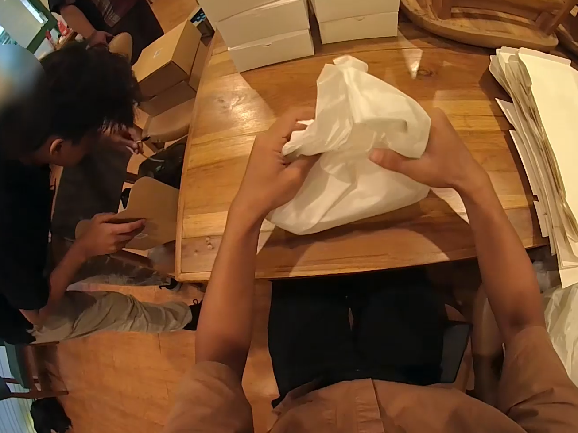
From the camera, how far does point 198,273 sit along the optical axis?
41.9 cm

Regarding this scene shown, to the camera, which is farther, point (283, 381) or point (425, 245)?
point (283, 381)

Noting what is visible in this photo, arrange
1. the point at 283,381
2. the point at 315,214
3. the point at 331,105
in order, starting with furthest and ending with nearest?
the point at 283,381 > the point at 315,214 > the point at 331,105

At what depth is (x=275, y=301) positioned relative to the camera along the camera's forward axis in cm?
62.0

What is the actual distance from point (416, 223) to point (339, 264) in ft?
0.411

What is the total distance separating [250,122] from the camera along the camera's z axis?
480 millimetres

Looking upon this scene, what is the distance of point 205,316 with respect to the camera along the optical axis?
0.321m

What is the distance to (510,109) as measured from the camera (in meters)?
0.329

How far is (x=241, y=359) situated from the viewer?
1.145 ft

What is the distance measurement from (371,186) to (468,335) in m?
0.520

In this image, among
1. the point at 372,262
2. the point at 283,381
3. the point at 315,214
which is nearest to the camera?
the point at 315,214

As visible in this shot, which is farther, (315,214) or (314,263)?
(314,263)

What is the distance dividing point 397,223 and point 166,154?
0.721m

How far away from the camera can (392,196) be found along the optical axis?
29.8 cm

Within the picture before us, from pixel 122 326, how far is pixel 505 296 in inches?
41.11

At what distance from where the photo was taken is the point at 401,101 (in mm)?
182

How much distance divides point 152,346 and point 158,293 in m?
0.312

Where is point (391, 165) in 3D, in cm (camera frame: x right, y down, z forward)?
(9.9, -5.0, 25.0)

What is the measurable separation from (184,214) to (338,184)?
11.20 inches

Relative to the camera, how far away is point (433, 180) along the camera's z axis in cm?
24.9

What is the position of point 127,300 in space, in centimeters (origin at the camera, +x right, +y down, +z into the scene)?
(-56.2, 28.1, 78.9)

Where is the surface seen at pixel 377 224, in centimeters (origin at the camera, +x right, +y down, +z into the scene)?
(12.2, 1.2, 36.5)
